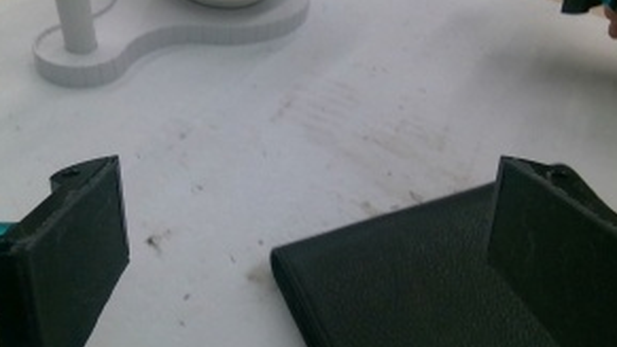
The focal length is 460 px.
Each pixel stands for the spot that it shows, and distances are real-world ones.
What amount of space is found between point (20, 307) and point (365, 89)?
0.963 ft

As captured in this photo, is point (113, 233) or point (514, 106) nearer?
point (113, 233)

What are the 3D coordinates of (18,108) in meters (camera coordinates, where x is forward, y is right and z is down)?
(0.253, -0.170, -0.038)

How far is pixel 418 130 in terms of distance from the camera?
312 millimetres

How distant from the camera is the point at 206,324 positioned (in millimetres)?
189

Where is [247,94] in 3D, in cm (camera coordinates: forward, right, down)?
(30.4, -4.1, -5.3)

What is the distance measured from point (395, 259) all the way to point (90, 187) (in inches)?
6.08

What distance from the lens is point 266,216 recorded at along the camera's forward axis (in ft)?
0.773

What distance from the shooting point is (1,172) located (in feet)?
0.724

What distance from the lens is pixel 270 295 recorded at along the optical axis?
8.08 inches

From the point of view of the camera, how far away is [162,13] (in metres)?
0.329

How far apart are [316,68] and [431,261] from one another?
17.9 centimetres

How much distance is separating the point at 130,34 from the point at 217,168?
126mm

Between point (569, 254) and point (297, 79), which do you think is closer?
point (569, 254)

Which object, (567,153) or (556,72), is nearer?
(567,153)

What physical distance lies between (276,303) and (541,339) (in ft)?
0.364

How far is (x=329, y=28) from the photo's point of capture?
387mm

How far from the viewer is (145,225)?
0.712 feet

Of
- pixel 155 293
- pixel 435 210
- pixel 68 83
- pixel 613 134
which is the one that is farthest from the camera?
pixel 613 134

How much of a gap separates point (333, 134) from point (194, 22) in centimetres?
13.5

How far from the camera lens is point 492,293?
0.210 metres

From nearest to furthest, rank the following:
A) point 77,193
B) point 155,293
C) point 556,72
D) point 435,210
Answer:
point 77,193, point 155,293, point 435,210, point 556,72

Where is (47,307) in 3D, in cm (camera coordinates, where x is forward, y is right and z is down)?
(6.7, -4.0, 2.1)
